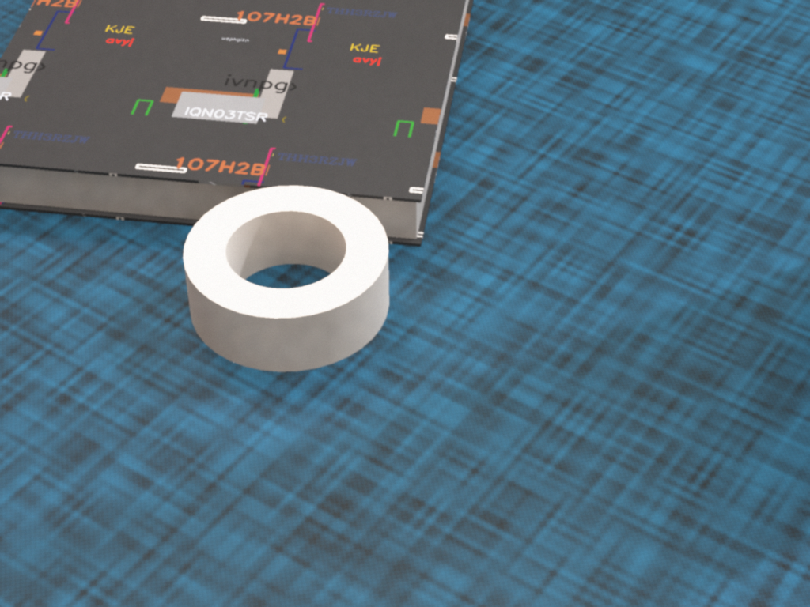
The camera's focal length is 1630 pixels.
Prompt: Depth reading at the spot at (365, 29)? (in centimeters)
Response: 51.2 cm

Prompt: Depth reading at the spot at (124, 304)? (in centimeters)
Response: 44.3 cm

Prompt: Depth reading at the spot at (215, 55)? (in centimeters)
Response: 50.2 cm

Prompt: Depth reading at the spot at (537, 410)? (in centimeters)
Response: 41.2 cm

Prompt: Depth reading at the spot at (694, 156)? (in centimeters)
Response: 49.0 cm

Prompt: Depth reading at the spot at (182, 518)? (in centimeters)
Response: 38.6 cm

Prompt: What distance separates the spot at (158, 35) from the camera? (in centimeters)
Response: 51.0 cm

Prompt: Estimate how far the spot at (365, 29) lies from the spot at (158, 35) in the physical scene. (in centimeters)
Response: 6.5 cm

